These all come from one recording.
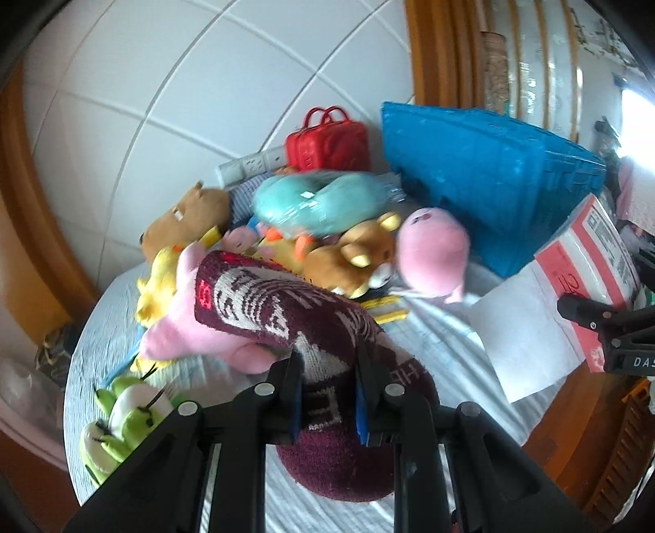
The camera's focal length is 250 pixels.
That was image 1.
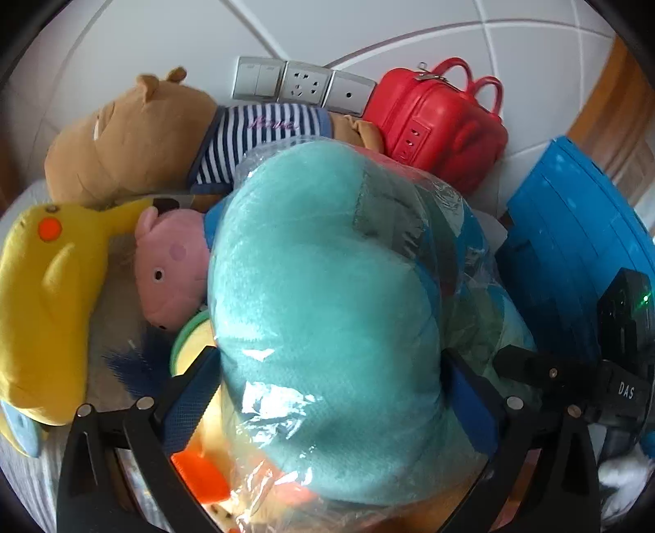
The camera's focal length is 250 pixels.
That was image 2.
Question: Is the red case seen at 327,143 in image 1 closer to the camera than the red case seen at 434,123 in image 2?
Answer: No

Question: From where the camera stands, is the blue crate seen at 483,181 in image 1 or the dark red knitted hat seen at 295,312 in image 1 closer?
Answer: dark red knitted hat

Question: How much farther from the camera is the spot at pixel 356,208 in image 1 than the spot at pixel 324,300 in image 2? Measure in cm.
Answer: 33.1

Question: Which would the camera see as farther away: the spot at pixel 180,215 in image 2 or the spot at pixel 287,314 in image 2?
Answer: spot at pixel 180,215 in image 2

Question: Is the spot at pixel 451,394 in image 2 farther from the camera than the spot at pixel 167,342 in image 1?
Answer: No

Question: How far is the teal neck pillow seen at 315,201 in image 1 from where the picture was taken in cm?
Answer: 39.4

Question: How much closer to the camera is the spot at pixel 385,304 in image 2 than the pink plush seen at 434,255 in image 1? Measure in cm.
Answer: 27.3

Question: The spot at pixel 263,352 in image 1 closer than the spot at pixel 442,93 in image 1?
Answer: Yes

